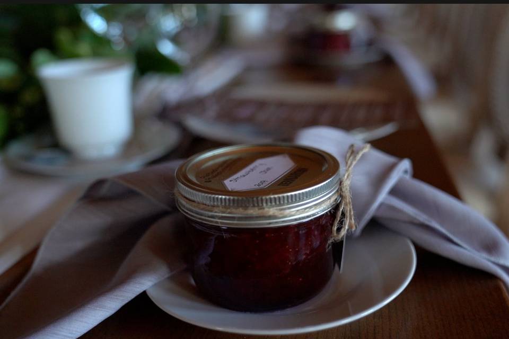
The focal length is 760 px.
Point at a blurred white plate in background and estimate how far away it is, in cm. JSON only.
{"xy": [70, 166], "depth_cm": 60.0}
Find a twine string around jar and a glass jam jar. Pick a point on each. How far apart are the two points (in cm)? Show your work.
Twine string around jar: at (330, 201), depth ≈ 39.2 cm
Glass jam jar: at (259, 223), depth ≈ 37.5 cm
Offset in the image plane ≈ 3.9 cm
Depth offset = 39.2 − 37.5 = 1.7 cm
Straight-line distance = √(offset in the image plane² + depth offset²) = √(3.9² + 1.7²) = 4.3 cm
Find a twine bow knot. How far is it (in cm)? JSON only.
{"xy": [347, 196], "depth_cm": 40.2}
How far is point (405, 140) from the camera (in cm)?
64.0
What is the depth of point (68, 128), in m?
0.617
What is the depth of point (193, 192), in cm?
38.5
